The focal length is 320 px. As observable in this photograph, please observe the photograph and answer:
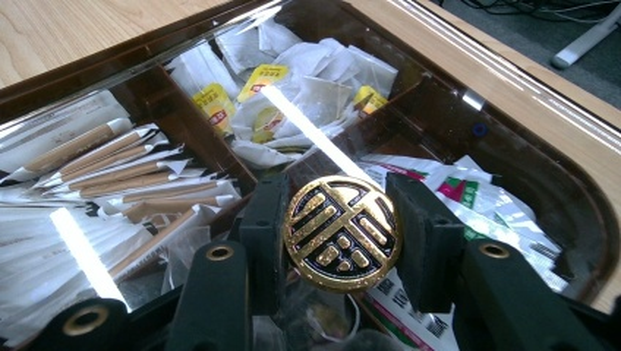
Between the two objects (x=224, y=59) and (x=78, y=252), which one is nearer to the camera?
(x=78, y=252)

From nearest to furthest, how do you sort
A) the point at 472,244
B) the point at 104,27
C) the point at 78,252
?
the point at 472,244 < the point at 78,252 < the point at 104,27

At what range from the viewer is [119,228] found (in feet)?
0.46

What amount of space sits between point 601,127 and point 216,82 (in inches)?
11.87

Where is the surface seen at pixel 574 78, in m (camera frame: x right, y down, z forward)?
(1.036, -0.380, 1.236)

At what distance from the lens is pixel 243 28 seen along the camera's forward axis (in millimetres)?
225

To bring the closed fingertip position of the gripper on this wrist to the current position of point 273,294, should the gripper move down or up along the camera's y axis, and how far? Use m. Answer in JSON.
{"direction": "down", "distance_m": 0.021}

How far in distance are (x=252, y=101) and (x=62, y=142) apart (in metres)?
0.11

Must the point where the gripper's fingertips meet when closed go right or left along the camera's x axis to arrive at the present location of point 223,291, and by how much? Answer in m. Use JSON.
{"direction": "left", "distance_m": 0.024}

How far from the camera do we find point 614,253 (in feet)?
0.44

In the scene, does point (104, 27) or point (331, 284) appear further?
point (104, 27)

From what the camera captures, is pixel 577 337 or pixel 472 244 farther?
pixel 472 244

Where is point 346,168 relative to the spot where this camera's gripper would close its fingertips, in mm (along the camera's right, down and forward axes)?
(14, -10, 83)

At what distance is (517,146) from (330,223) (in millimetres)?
142

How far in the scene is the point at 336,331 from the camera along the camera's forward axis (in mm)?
122

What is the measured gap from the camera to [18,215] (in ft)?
0.47

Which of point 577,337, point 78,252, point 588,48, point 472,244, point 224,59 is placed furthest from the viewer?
point 588,48

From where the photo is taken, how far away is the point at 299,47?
0.709ft

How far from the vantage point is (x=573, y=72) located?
1.25 meters

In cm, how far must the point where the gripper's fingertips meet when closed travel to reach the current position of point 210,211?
6.5

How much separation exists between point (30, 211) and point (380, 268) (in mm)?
159

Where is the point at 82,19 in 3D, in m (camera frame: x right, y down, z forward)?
(-0.214, -0.147, 0.297)

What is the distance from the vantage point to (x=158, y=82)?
217 millimetres

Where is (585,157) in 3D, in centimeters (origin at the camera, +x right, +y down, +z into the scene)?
(21.0, -1.4, 24.1)

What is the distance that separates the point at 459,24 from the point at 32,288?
0.38 metres

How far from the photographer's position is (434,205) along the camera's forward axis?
0.261 ft

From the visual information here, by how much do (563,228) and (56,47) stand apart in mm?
395
